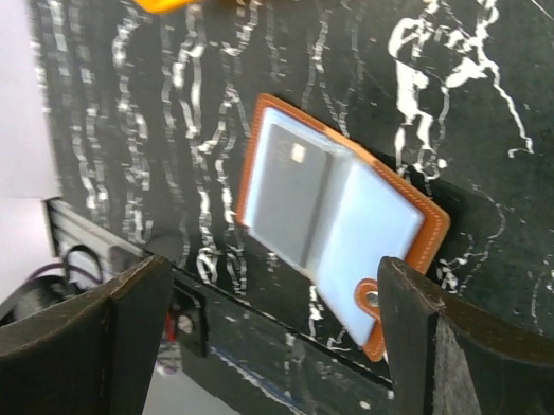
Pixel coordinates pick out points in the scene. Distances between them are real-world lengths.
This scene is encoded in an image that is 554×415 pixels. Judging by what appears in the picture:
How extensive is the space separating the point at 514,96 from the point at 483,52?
0.025 metres

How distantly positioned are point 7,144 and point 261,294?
0.491 meters

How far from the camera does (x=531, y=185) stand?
20.0 cm

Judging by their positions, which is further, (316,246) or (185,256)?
(185,256)

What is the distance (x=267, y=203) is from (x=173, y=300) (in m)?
0.218

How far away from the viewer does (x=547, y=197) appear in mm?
196

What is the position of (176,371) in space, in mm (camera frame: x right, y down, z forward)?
(-115, 187, 527)

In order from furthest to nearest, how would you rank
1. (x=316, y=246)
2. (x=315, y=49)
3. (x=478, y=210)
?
(x=316, y=246) > (x=315, y=49) > (x=478, y=210)

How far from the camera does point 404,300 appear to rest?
0.111 metres

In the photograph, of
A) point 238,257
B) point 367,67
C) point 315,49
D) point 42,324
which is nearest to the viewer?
point 42,324

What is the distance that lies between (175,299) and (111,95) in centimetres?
22.2

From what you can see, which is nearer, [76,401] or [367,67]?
[76,401]

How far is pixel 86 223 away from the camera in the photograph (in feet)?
2.083

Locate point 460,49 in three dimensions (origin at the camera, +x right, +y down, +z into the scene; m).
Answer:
(0.085, -0.074, 0.210)

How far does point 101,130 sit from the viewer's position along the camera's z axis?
0.528 m

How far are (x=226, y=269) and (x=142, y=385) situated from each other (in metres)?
0.277

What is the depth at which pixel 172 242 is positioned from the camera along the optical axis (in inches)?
18.15

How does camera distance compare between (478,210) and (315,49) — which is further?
(315,49)

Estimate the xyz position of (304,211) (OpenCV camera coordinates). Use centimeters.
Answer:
(1.8, 0.2, 29.5)

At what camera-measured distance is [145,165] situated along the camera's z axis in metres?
0.467

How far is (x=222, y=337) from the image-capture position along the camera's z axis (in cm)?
43.8

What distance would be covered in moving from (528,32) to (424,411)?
167 millimetres

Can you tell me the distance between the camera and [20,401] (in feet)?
0.225
